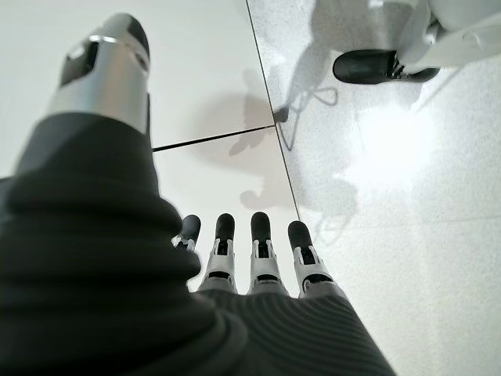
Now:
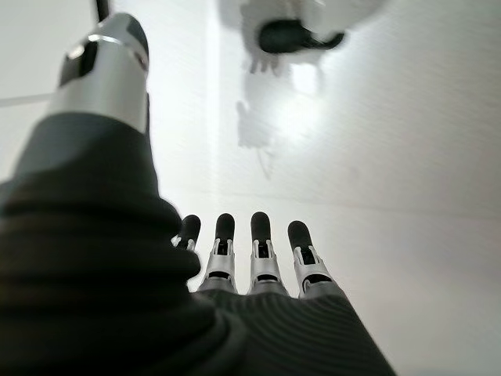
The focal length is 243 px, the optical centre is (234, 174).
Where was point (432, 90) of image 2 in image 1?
out of view
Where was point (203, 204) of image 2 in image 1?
[402, 245]
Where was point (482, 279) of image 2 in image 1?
out of view
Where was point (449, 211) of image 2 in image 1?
out of view
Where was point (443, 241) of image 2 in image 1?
out of view
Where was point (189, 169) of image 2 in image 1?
[372, 199]
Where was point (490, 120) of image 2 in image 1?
out of view
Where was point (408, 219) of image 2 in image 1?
out of view
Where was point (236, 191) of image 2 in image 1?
[454, 217]
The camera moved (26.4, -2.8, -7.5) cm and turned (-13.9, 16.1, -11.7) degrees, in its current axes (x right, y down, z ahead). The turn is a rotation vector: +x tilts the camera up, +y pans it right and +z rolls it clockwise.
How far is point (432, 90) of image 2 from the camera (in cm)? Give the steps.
In image 1: out of view, so can't triangulate
Depth ~ 54.7 cm
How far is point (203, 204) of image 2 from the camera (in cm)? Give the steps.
In image 1: (402, 245)
Lens distortion: too large to triangulate
Depth ~ 72.4 cm
